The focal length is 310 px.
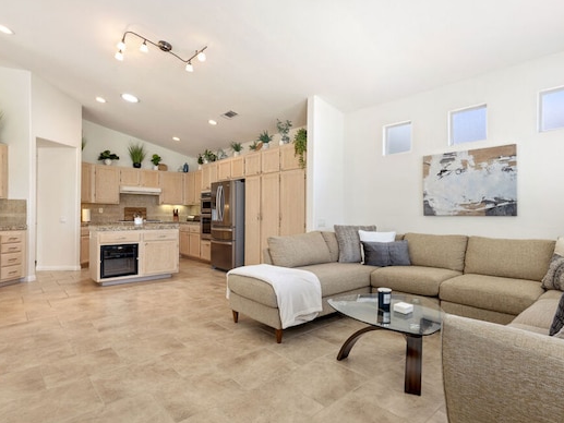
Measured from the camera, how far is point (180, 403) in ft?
6.11

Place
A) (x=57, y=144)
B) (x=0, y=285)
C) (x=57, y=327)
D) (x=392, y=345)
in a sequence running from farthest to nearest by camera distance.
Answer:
(x=57, y=144) > (x=0, y=285) > (x=57, y=327) > (x=392, y=345)

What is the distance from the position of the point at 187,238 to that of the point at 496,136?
6.67m

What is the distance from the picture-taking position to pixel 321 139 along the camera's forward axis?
4.68 meters

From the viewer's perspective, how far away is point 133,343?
2.77 m

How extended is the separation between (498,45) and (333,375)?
3.52 metres

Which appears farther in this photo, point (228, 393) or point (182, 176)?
point (182, 176)

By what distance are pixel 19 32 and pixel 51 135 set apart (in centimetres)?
197

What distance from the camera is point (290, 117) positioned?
5358 mm

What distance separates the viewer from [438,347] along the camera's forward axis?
2.58 metres

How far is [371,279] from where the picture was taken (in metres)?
3.61

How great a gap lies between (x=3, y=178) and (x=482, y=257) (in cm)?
695

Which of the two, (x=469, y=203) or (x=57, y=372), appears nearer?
(x=57, y=372)

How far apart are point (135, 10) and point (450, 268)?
4.50 meters

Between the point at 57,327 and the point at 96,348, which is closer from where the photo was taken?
the point at 96,348

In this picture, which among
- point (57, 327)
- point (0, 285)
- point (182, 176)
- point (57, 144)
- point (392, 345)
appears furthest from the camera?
point (182, 176)

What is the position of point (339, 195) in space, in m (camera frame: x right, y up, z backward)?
(0.95, 0.26, -4.97)

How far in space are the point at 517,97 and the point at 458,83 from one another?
709 mm

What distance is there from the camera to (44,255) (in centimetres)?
637

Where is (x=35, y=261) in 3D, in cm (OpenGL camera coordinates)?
(-429, -87, -577)

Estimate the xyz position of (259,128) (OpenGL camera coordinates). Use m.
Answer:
(-0.42, 1.60, -6.03)

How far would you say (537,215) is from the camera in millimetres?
3186

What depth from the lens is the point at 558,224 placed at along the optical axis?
3053mm
